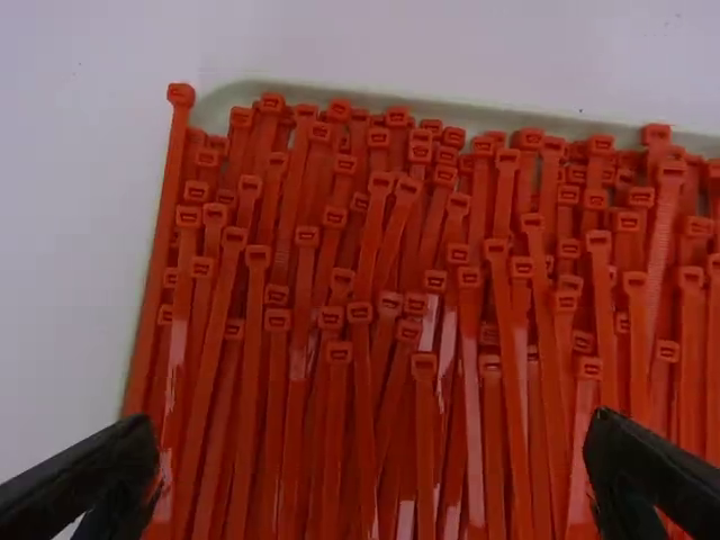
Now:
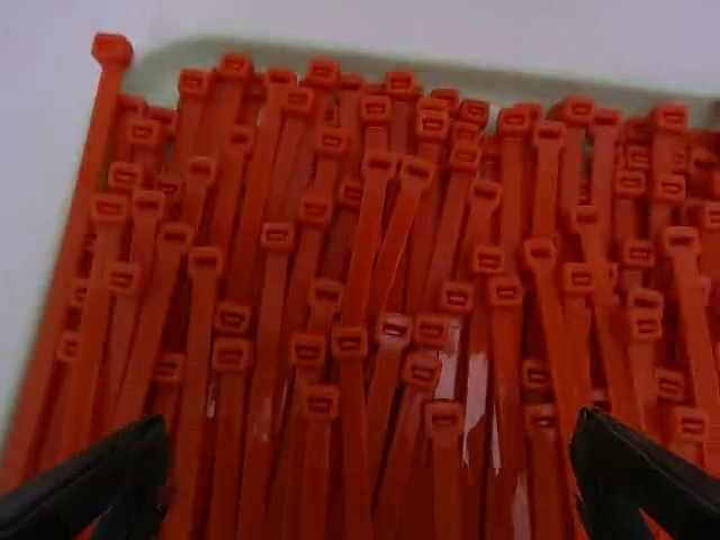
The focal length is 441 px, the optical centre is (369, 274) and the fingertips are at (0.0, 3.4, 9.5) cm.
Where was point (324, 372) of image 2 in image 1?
[341, 332]
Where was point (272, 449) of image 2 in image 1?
[306, 384]
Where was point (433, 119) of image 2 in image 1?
[421, 148]
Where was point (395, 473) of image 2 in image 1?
[390, 400]
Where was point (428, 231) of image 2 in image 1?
[416, 230]
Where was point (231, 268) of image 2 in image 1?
[274, 258]
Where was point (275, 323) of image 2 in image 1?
[306, 298]
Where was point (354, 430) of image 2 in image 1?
[362, 373]
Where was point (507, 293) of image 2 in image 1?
[471, 278]
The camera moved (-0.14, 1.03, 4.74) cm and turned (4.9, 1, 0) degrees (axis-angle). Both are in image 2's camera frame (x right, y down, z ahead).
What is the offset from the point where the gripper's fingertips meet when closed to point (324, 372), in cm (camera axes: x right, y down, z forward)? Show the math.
Same point in image 1: (341, 332)
Lens distortion: small
With the camera's turn undone = (341, 332) rotated by (-4.9, -1, 0) degrees = (333, 371)
Shift in x = 333 − 324 = 9 px, too small to triangulate
Depth by eye ≈ 11.1 cm
Right of the camera = (x − centre x) × depth / focal length = (324 − 369) × 11.1 / 441 = -1.1 cm
Down from the camera = (y − centre y) × depth / focal length = (372 − 274) × 11.1 / 441 = 2.5 cm
Offset = (right, down, depth) − fingertips = (-1.1, 2.5, 11.1) − (0.0, 3.4, 9.5) = (-1.1, -0.9, 1.6) cm
Is that point where the fingertips would close? no
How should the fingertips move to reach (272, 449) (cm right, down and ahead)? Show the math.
Same point in image 1: (306, 384)
Lens distortion: small
With the camera's turn undone = (306, 384) rotated by (-4.9, -1, 0) degrees = (296, 425)
Shift in x = 296 − 272 = 24 px
Pixels from centre = 296 − 369 = -73 px
Depth = (focal length × move right − pixels from centre × move ahead) / shift = (441 × (-0.14) − (-73) × 4.74) / 24 = (-61.74 − (-346.02)) / 24 = 284.28 / 24 = 11.8 cm
Right of the camera = (x − centre x) × depth / focal length = (272 − 369) × 11.8 / 441 = -2.6 cm
Down from the camera = (y − centre y) × depth / focal length = (449 − 274) × 11.8 / 441 = 4.7 cm
Offset = (right, down, depth) − fingertips = (-2.6, 4.7, 11.8) − (0.0, 3.4, 9.5) = (-2.6, 1.3, 2.3) cm
Is that point where the fingertips would close? no
